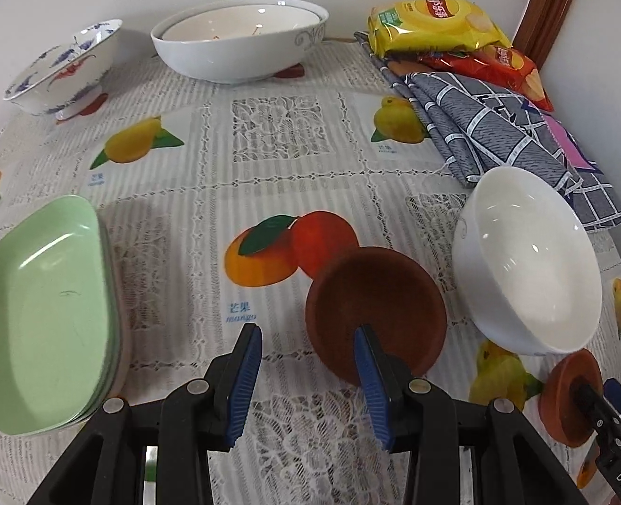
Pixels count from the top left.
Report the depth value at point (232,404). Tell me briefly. Point (232,404) appears at a camera distance of 6.9 centimeters.
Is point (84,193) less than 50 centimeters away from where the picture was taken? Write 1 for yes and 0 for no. 1
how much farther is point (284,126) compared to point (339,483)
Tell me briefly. The range offset of point (284,126) beyond point (339,483) is 11.5 centimeters.
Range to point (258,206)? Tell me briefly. Point (258,206) has a depth from the camera of 19.0 centimeters.
